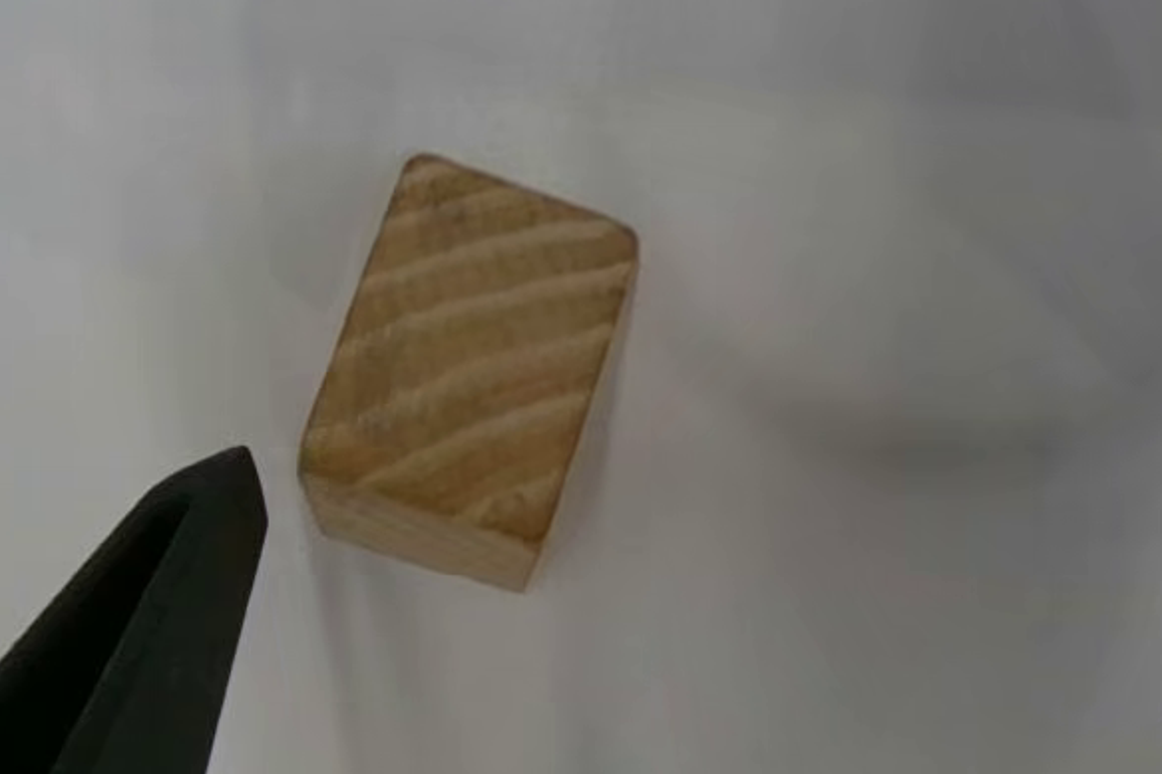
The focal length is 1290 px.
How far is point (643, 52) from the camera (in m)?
0.125
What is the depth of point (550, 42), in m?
0.125
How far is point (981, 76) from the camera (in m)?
0.123
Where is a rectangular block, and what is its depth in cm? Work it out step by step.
Position in the image: (468, 369)
Opposite edges: (341, 330), (588, 420)
Span in pixels = √((588 - 341)² + (420 - 330)²) = 263 px
Real span ≈ 2.6 cm
Distance = focal length × real span / span in pixels = 1290 × 2.6 / 263 = 12.8 cm
